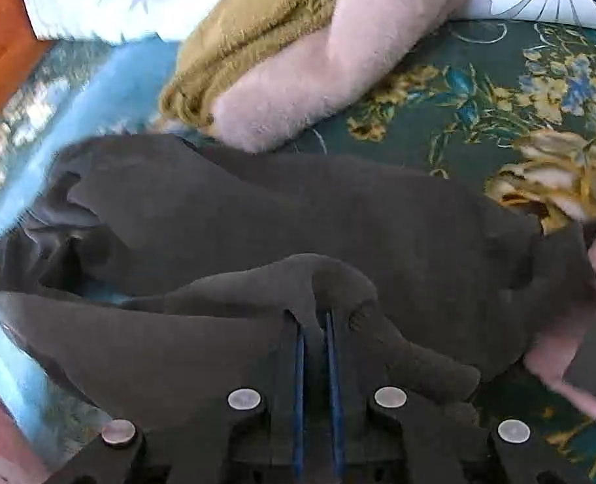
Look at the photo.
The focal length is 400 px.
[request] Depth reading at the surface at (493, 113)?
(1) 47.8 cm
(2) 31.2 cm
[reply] 2
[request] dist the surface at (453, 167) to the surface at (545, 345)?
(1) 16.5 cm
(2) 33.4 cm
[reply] 1
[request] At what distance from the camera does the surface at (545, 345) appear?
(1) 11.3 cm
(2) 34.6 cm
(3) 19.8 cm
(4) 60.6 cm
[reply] 3
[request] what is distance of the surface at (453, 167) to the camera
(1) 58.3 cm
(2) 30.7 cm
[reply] 2
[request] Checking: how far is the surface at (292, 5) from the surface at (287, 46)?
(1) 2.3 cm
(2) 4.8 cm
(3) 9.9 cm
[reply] 2
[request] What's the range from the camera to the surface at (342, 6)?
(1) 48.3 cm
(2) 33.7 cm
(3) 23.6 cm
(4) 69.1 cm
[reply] 2
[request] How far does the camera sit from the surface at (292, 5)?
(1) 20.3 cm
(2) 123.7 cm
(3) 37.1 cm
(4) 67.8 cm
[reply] 3
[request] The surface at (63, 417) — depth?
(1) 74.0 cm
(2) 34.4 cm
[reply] 2
